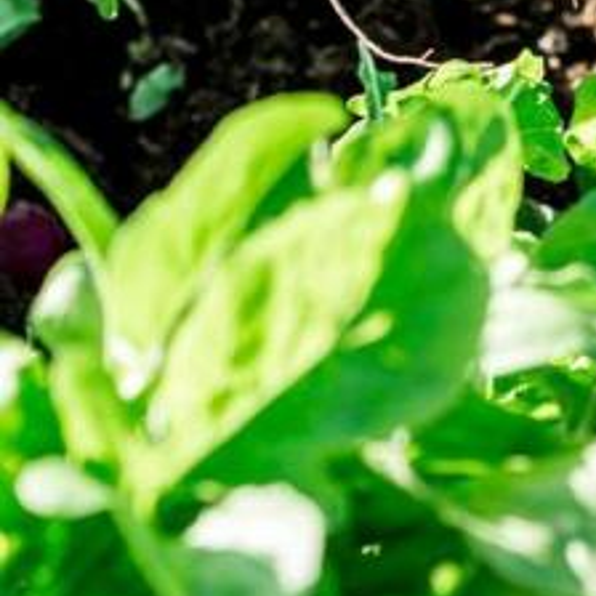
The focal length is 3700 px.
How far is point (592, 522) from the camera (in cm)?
58.8
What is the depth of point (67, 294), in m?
0.592
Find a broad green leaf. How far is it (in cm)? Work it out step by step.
Pixel: (368, 347)
Endpoints: (254, 480), (461, 240)
Size in the image = sqrt((461 - 254)^2 + (480 - 240)^2) = 317 px
Physical size: about 5.1 cm
Distance from the camera = focal length * physical size / size in the image = 3700 * 5.1 / 317 = 59.5 cm
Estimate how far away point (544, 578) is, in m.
0.581
